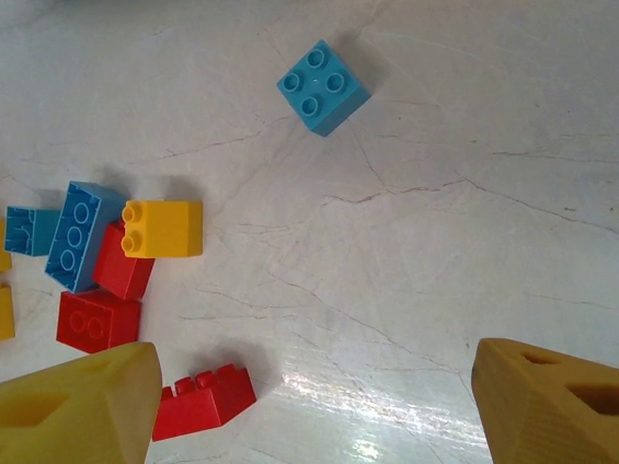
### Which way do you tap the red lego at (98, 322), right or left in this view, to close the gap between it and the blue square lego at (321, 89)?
right

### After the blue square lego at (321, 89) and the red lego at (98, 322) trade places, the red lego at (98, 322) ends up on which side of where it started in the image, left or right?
right

